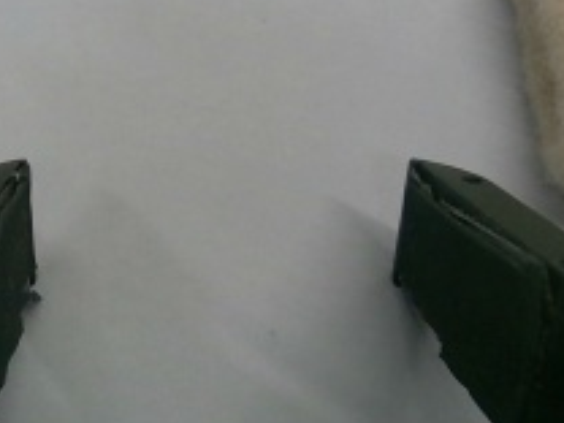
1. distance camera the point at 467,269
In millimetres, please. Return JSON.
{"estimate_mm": 81}
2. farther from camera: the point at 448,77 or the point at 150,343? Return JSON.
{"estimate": "point at 448,77"}
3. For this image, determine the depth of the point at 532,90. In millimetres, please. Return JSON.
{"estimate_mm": 138}
